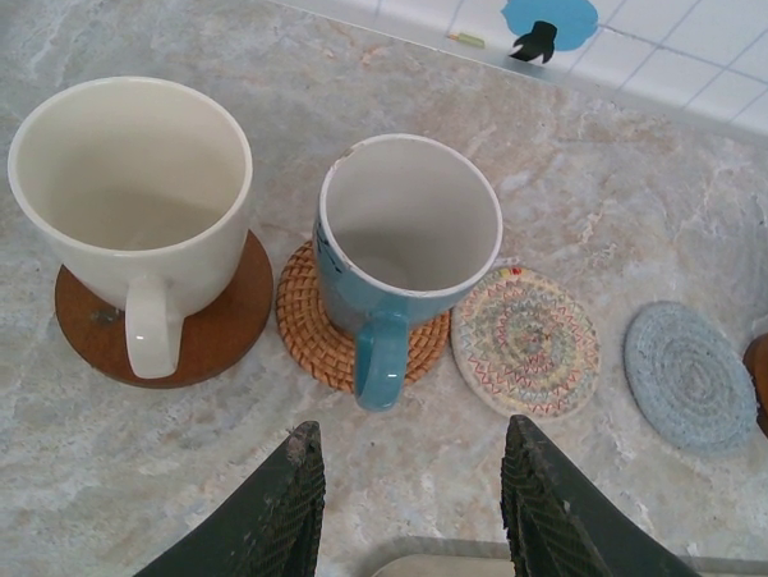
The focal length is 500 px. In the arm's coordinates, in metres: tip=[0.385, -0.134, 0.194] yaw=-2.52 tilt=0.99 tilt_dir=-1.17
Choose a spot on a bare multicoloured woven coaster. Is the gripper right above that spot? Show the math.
Bare multicoloured woven coaster: at (525, 342)
Spot straight below the gripper: (300, 499)
Gap right in the picture ≈ 0.135 m
Gap up in the picture ≈ 0.094 m
Picture right, in the arm's axes = (cos(yaw), sin(yaw)) = (cos(-2.52), sin(-2.52)) = (-0.813, -0.582)
Picture up, in the arm's axes = (-sin(yaw), cos(yaw)) = (0.582, -0.813)
Move = gap right × picture right + gap up × picture up = 0.135 × (-0.813, -0.582) + 0.094 × (0.582, -0.813) = (-0.055, -0.155) m
Goal = tip + move = (0.385, -0.134) + (-0.055, -0.155) = (0.330, -0.289) m
Length of the move = √((-0.055)² + (-0.155)²) = 0.164 m
Lined up (within 0.02 m)? 0.164 ≥ 0.02, so no
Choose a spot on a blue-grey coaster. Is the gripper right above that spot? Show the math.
Blue-grey coaster: at (690, 375)
Spot straight below the gripper: (300, 499)
Gap right in the picture ≈ 0.265 m
Gap up in the picture ≈ 0.081 m
Picture right, in the arm's axes = (cos(yaw), sin(yaw)) = (cos(-2.52), sin(-2.52)) = (-0.813, -0.582)
Picture up, in the arm's axes = (-sin(yaw), cos(yaw)) = (0.582, -0.813)
Move = gap right × picture right + gap up × picture up = 0.265 × (-0.813, -0.582) + 0.081 × (0.582, -0.813) = (-0.168, -0.220) m
Goal = tip + move = (0.385, -0.134) + (-0.168, -0.220) = (0.217, -0.354) m
Length of the move = √((-0.168)² + (-0.220)²) = 0.277 m
Lined up (within 0.02 m)? 0.277 ≥ 0.02, so no
